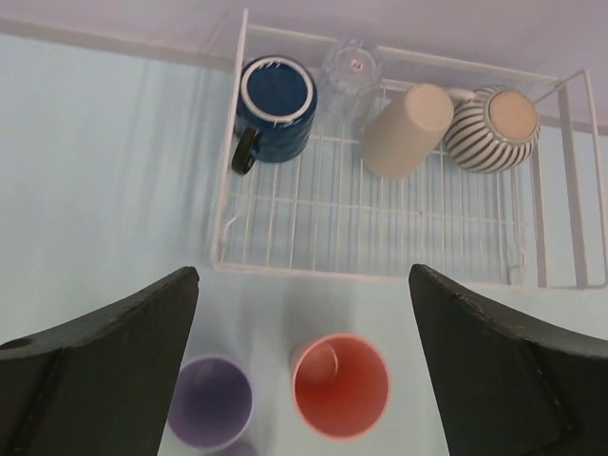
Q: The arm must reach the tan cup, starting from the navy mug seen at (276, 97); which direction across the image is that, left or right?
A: Right.
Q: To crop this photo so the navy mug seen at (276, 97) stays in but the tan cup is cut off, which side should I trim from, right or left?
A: Right.
